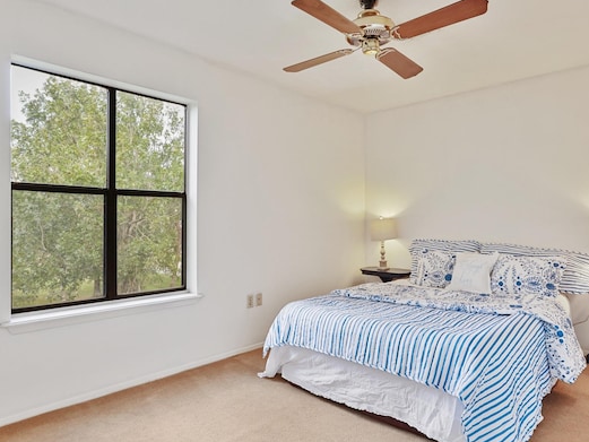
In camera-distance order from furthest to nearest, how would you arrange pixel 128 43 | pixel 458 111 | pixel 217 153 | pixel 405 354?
pixel 458 111 → pixel 217 153 → pixel 128 43 → pixel 405 354

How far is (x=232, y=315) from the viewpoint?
12.2 feet

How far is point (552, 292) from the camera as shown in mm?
3176

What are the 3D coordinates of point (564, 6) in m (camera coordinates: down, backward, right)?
(-1.31, -2.52, 1.65)

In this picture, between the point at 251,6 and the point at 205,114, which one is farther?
the point at 205,114

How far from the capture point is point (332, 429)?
2378 mm

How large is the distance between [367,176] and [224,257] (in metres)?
2.27

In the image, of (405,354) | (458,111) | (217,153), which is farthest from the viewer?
(458,111)

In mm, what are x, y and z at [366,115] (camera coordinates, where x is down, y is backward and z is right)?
(-1284, -5155, 888)

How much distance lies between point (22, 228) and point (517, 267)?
356cm

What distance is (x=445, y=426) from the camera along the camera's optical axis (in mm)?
2130

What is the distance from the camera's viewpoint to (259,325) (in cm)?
395

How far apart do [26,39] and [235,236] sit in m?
1.98

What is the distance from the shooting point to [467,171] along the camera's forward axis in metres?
4.27

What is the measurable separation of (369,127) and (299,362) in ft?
10.4

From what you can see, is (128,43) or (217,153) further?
(217,153)

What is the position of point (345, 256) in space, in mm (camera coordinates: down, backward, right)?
(406, -4891, 593)

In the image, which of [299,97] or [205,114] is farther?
[299,97]

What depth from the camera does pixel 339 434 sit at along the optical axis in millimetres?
2316

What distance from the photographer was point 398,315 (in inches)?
103

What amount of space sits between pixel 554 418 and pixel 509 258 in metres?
1.38

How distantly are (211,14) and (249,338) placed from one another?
2.63m

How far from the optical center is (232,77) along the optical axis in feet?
12.2
